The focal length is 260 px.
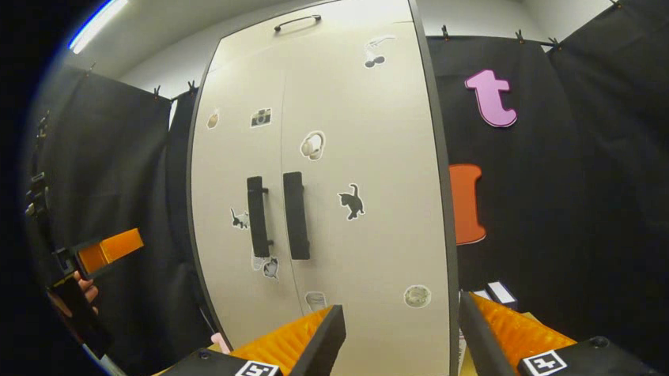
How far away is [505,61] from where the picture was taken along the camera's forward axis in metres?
0.807

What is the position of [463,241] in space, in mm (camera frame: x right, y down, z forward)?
(441, 214, 777)

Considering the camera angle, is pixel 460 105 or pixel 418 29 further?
pixel 460 105

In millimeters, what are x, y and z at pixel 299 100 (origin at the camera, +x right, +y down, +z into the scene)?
(-74, -187, 457)

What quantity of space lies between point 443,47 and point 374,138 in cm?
91.2

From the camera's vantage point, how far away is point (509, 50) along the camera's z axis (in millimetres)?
804

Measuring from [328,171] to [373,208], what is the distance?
4.05 inches

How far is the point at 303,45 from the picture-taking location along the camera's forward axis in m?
0.473

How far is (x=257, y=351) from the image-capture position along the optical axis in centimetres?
8.9

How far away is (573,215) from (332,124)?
0.970 m

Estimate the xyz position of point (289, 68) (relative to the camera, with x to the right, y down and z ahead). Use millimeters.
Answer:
(-109, -282, 474)

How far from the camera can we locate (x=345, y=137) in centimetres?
42.2

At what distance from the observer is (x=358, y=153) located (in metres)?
0.413

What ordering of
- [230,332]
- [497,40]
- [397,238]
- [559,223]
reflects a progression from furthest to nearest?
[497,40] → [559,223] → [230,332] → [397,238]

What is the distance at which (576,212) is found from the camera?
2.099ft

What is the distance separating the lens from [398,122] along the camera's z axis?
15.59 inches

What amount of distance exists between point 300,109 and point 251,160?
14.3cm

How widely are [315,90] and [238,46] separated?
0.322m

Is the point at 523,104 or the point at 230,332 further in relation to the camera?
the point at 523,104

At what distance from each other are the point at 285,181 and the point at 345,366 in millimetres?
435

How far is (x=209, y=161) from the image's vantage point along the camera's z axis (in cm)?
51.2

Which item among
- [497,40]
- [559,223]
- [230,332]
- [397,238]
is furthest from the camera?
[497,40]

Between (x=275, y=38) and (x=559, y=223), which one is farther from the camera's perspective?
(x=559, y=223)
